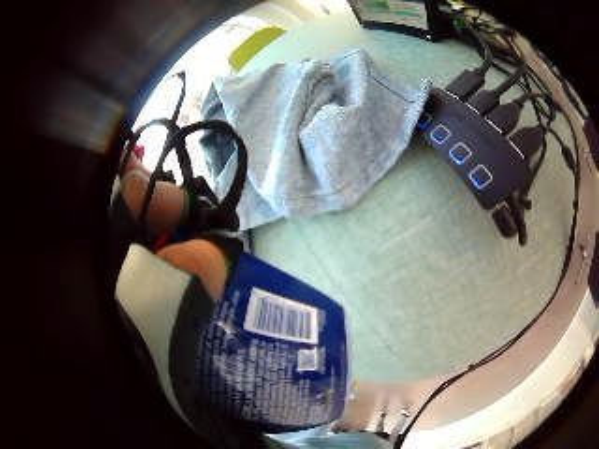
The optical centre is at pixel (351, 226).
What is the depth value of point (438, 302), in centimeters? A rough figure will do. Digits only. 12
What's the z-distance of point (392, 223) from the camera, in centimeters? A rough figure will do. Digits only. 12
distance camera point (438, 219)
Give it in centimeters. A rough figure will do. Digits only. 11
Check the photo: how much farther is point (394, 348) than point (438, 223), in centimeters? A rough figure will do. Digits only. 3
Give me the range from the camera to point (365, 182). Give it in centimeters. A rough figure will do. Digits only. 12
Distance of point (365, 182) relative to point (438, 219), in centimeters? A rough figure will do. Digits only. 6
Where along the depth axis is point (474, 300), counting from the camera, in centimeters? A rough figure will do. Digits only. 10
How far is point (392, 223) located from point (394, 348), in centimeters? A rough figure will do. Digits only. 15
